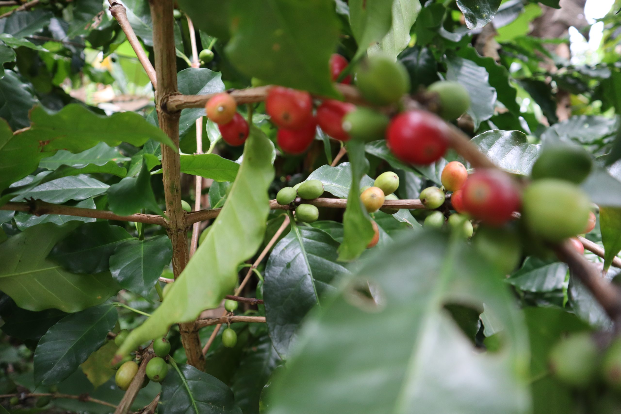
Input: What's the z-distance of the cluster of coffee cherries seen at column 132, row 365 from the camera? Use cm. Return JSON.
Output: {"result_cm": 27.3}
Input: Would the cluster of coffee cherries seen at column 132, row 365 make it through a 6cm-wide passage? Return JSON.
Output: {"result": true}
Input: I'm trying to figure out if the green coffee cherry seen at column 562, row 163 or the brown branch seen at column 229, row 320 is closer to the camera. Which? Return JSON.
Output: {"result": "green coffee cherry"}
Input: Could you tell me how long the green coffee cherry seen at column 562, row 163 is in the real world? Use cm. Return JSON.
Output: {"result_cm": 1.7}
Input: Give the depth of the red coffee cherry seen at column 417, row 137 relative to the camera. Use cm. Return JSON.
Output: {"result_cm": 12.1}
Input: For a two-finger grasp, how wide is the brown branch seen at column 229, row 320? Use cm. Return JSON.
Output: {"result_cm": 0.5}
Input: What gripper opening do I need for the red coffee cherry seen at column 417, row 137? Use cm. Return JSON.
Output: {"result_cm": 1.5}
